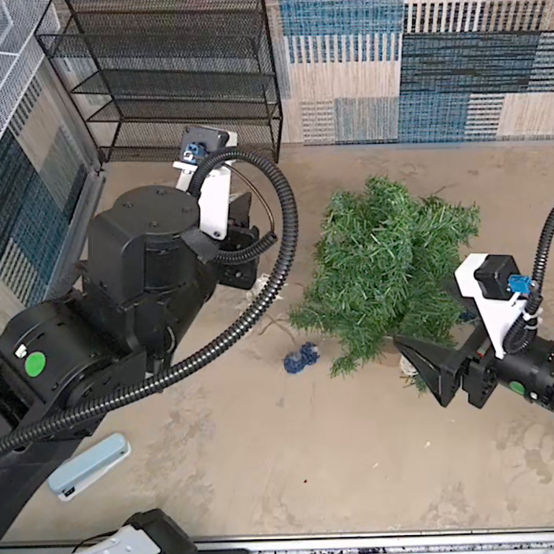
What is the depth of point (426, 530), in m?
0.797
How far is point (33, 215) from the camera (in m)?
1.051
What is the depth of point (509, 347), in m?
0.527
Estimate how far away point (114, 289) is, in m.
0.389
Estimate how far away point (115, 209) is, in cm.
39.3
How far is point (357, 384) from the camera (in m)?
0.904
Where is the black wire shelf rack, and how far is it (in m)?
(153, 72), 1.131 m
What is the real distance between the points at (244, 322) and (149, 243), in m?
0.084
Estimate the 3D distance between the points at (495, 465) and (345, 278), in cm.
38.3
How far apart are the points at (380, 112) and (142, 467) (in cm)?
75.7
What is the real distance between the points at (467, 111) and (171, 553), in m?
0.915
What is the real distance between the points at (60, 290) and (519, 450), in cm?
68.1
